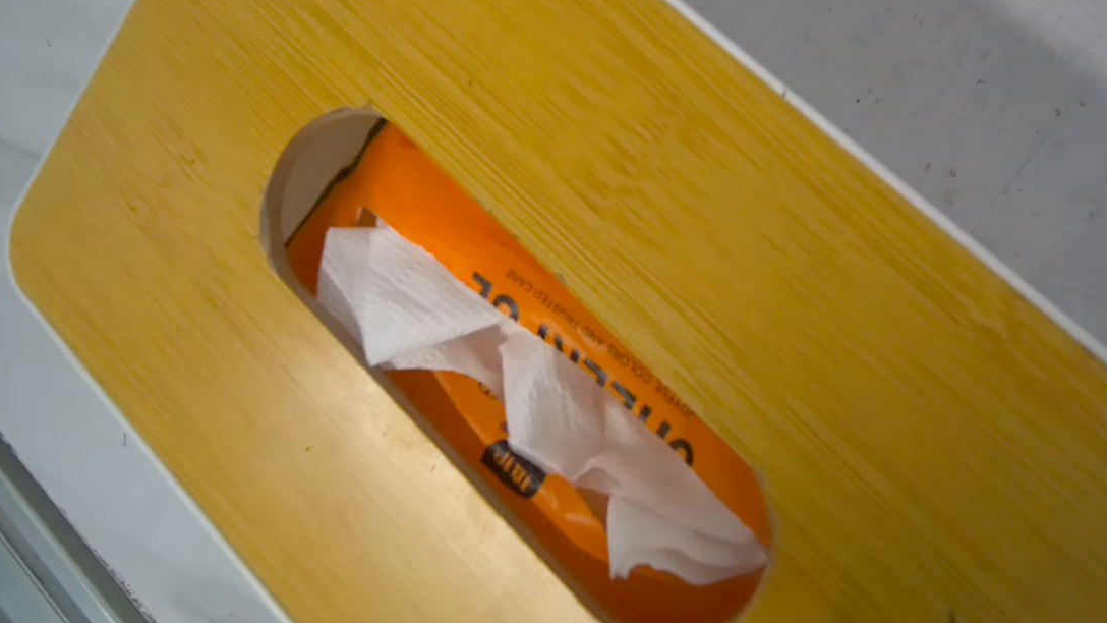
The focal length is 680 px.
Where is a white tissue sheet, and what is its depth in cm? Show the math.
Pixel: (404, 305)
Edge pixels: (327, 236), (721, 580)
Size in the image = √((721 − 327)² + (580 − 236)²) = 523 px
Real size ≈ 9.6 cm
Distance = focal length × real size / size in the image = 680 × 9.6 / 523 = 12.5 cm
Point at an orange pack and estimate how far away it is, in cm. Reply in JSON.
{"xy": [398, 191], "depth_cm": 13.4}
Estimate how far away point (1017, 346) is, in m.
0.100
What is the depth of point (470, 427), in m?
0.131
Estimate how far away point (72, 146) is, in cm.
14.4
